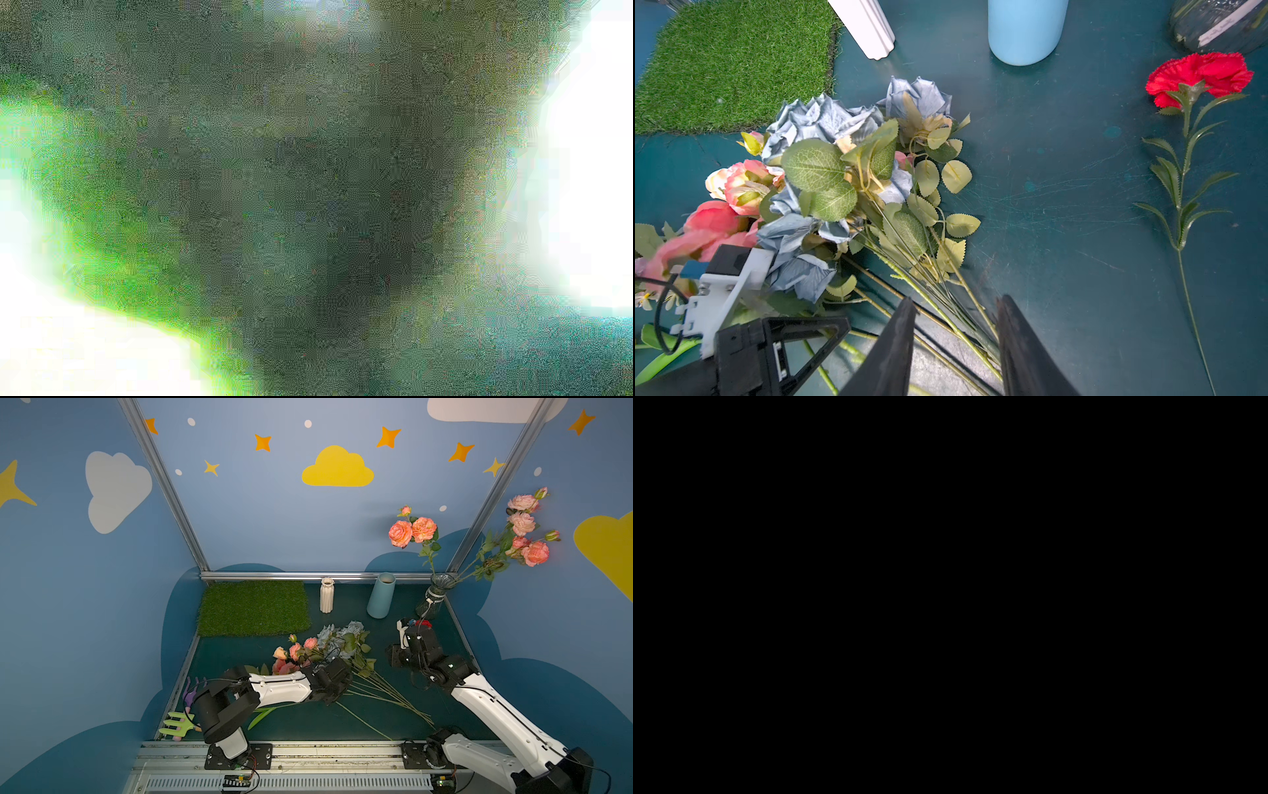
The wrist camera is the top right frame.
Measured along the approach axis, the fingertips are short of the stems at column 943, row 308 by 11 centimetres.
